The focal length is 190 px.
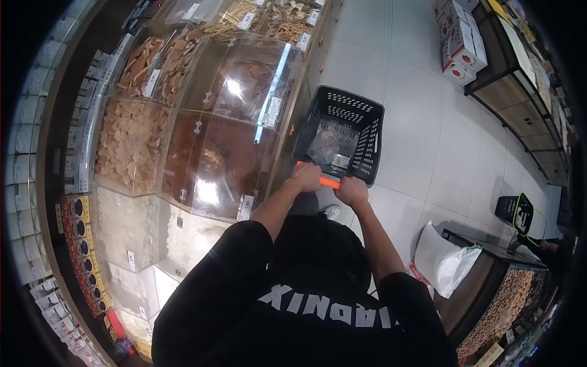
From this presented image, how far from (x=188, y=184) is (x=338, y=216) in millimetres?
1041

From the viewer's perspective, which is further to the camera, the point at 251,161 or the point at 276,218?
the point at 251,161

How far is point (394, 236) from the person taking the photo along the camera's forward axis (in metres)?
1.413

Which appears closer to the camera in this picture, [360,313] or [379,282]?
[360,313]

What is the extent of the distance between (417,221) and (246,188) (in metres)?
1.431

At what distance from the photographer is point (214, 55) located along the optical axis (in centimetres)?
64.8

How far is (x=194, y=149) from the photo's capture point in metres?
0.552

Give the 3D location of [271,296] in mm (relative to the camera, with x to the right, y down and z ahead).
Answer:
(-36, 151, 228)

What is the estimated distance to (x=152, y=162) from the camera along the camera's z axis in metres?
0.550

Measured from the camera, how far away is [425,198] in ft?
4.359

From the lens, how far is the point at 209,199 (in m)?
0.593

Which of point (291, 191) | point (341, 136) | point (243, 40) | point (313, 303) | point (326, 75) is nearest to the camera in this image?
point (313, 303)

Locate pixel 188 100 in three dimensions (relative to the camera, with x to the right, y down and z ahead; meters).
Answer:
(-0.454, -0.359, 0.633)

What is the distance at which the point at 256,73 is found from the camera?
0.717 m

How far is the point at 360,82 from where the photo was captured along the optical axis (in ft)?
4.503

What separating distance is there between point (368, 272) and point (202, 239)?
63.1 centimetres

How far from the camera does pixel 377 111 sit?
89.5 centimetres

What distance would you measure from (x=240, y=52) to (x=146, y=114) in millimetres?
522

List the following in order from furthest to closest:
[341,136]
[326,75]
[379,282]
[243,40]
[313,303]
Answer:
[326,75] > [341,136] > [243,40] > [379,282] > [313,303]

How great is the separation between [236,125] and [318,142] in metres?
0.683

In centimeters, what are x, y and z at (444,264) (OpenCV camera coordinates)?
(107.4, 56.5, 97.5)

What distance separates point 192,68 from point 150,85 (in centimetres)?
20.6
